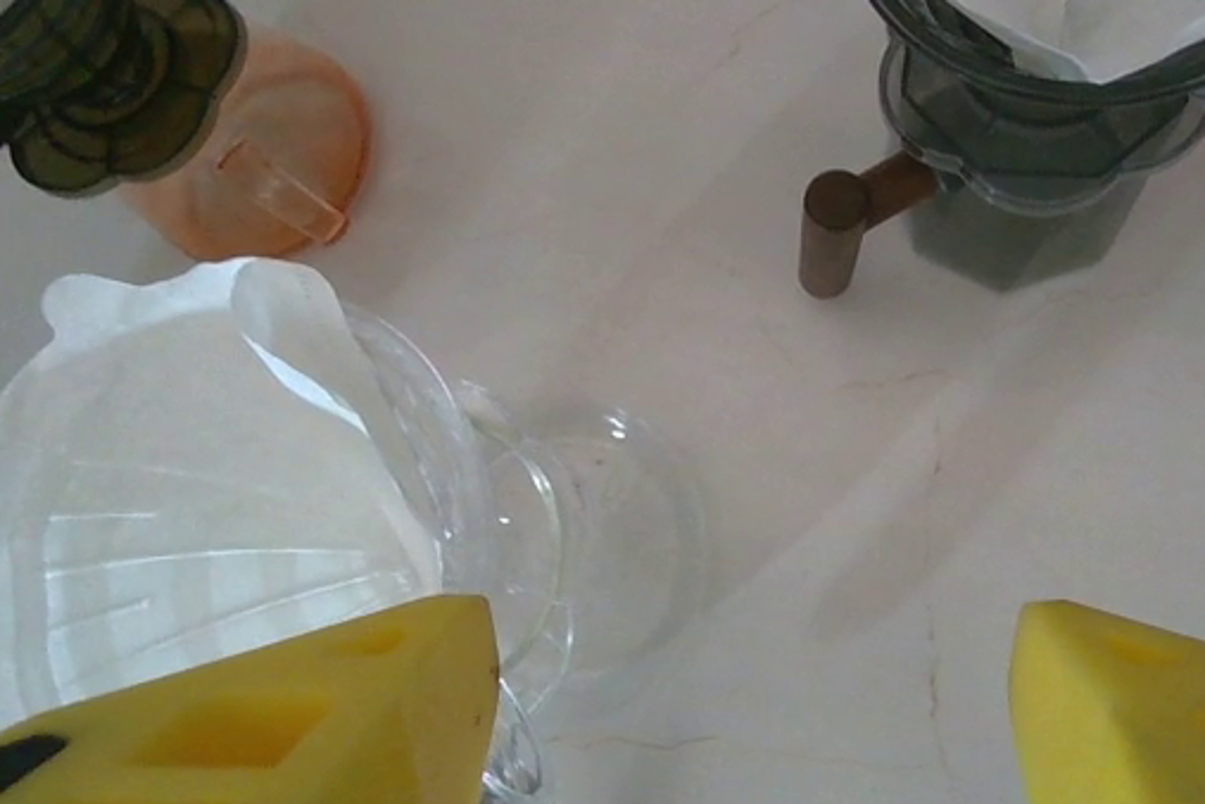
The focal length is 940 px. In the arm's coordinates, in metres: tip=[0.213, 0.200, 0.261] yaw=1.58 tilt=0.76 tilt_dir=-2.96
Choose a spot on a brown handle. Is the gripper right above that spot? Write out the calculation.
Brown handle: pixel (844, 203)
Where the gripper would land: (864, 603)
Offset right in the picture ≈ 0.002 m
Offset up in the picture ≈ 0.111 m
Picture right, in the arm's axes = (cos(yaw), sin(yaw)) = (cos(1.58), sin(1.58)) = (-0.009, 1.000)
Picture up, in the arm's axes = (-sin(yaw), cos(yaw)) = (-1.000, -0.009)
Move = offset right · picture right + offset up · picture up = 0.002 · (-0.009, 1.000) + 0.111 · (-1.000, -0.009) = (-0.111, 0.001) m
Goal = tip + move = (0.213, 0.200) + (-0.111, 0.001) = (0.102, 0.201) m
Distance to move = √((-0.111)² + 0.001²) = 0.111 m
Lined up (within 0.02 m)? 0.111 ≥ 0.02, so no
